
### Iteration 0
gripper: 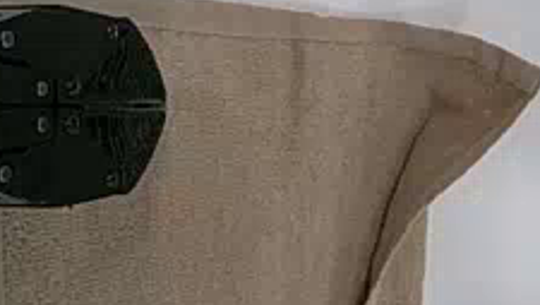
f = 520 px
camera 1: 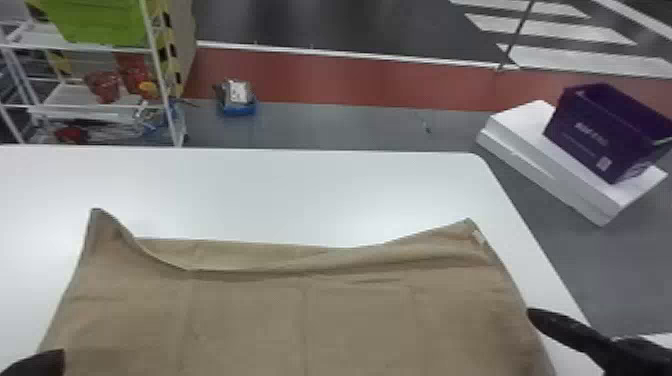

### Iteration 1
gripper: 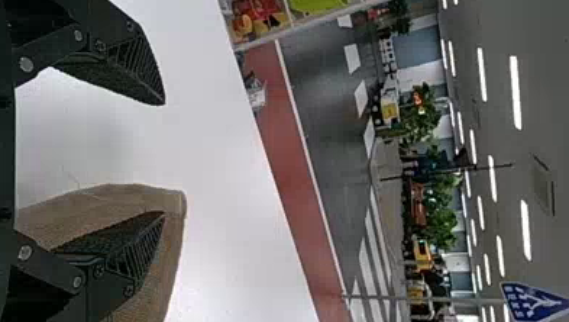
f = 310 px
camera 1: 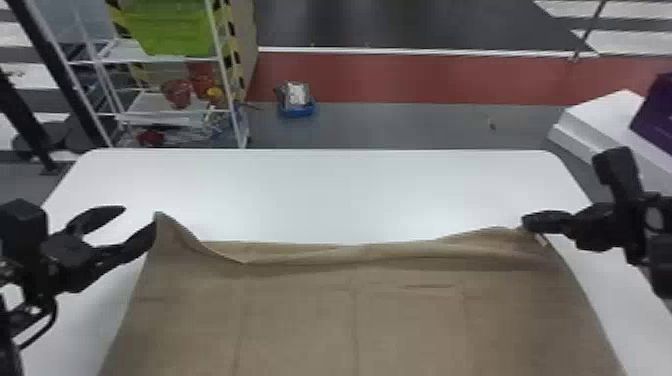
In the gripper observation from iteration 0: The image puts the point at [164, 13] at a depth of 27.3 cm.
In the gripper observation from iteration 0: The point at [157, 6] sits 26.9 cm from the camera.
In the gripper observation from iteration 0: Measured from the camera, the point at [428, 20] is 36.5 cm away.
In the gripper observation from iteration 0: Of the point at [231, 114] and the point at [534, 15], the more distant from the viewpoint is the point at [534, 15].
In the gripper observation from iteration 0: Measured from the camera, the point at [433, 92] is 37.3 cm away.
